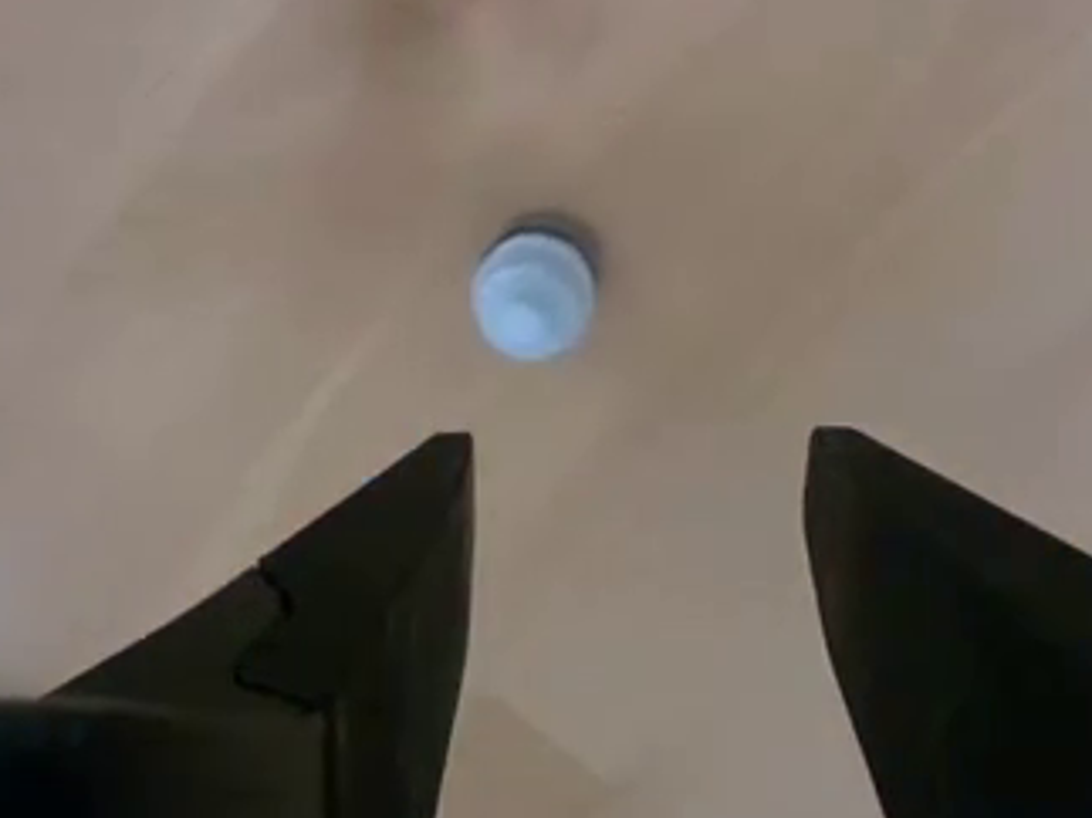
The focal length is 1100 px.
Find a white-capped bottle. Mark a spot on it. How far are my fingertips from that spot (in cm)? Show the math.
Where the fingertips would meet: at (609, 477), depth ≈ 11.0 cm
White-capped bottle: at (539, 299), depth ≈ 18.4 cm
Forward = object depth - fingertip depth = 18.4 - 11.0 = 7.4 cm
Right of the fingertips ≈ -0.5 cm
Down from the fingertips ≈ -1.7 cm
Distance = √(forward² + right² + down²) = √(7.4² + (-0.5)² + (-1.7)²) = 7.6 cm
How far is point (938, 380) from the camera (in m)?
0.188
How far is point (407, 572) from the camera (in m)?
0.077
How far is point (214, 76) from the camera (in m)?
0.191
